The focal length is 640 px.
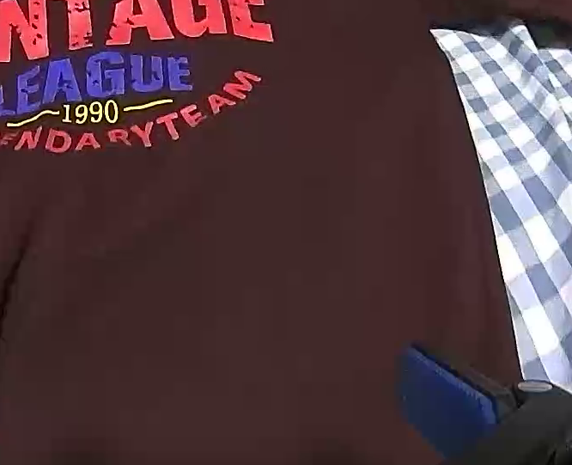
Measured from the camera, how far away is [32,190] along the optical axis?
0.35 metres

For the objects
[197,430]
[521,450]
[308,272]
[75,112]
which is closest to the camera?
[521,450]

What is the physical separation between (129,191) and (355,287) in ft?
0.46

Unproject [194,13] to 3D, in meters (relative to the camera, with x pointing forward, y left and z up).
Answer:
(0.458, 0.067, 0.165)

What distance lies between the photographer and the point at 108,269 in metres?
0.34

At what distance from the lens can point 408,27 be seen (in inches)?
17.61

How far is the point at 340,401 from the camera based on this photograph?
32.0 cm

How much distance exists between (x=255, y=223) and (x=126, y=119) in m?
0.12

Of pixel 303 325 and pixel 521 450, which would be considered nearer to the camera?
pixel 521 450

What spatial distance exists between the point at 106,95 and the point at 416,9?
9.43 inches

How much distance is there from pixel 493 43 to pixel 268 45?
0.18 meters

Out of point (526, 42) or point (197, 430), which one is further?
point (526, 42)

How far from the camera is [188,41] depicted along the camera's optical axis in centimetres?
44.8

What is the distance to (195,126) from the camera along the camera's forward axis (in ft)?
1.32

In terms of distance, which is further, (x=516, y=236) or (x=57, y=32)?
(x=57, y=32)

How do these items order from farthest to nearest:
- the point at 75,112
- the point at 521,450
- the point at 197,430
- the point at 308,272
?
the point at 75,112 → the point at 308,272 → the point at 197,430 → the point at 521,450

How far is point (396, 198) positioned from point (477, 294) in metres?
0.07

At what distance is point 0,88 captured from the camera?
42.1 cm

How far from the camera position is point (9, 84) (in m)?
0.42

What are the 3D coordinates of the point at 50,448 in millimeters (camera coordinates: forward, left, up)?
(291, 115, -110)

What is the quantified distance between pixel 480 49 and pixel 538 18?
0.188 feet

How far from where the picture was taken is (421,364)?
5.26 inches

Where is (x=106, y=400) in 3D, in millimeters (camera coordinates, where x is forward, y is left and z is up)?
(307, 89, -86)
